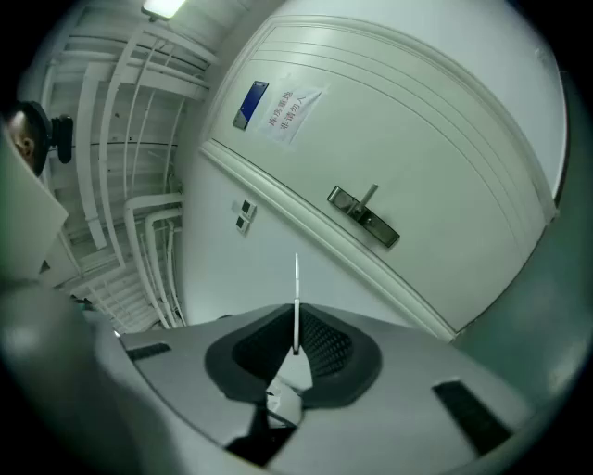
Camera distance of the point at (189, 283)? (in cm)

141.1

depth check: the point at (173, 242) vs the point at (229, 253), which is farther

point at (173, 242)

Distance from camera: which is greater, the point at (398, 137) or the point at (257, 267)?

point at (257, 267)

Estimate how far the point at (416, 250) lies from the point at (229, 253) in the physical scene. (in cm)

105.2

